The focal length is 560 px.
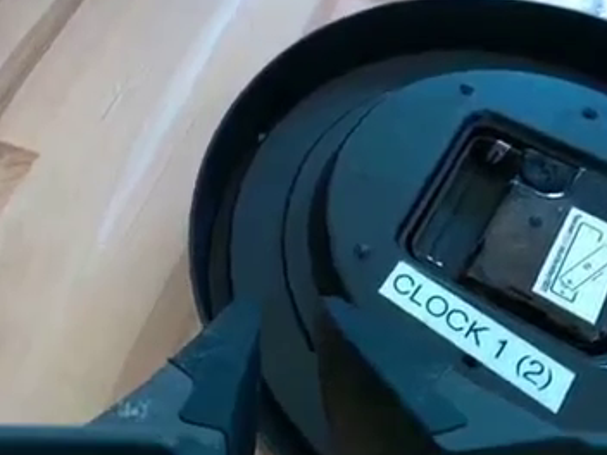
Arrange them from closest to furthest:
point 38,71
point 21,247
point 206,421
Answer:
point 206,421, point 21,247, point 38,71

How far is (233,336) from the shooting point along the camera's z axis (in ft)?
0.275

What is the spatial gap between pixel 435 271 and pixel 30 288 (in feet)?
0.429

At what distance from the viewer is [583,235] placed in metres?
0.171

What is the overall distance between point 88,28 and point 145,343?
15.6cm

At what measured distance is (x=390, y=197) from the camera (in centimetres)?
17.1

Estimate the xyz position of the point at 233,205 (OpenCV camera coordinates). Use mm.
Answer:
(-23, -7, 181)

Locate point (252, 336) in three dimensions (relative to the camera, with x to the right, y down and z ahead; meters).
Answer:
(-0.008, 0.017, 0.085)

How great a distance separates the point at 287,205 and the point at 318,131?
34 millimetres

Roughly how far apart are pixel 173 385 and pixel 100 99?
188 millimetres

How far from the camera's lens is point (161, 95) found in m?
0.230

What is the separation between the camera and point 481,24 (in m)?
0.220

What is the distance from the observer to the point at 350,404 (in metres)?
0.083

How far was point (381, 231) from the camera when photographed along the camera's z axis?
165 mm

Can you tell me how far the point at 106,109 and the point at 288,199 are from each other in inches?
3.80

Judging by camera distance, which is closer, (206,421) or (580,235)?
(206,421)

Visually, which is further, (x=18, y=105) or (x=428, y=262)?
(x=18, y=105)

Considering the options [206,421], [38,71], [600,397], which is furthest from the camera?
[38,71]

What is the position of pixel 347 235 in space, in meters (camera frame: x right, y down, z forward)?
(0.012, 0.002, 0.164)

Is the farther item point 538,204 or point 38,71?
point 38,71

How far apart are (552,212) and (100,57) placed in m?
0.190

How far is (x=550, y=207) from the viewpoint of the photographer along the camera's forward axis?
17.5 cm

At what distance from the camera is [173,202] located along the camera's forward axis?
0.203m
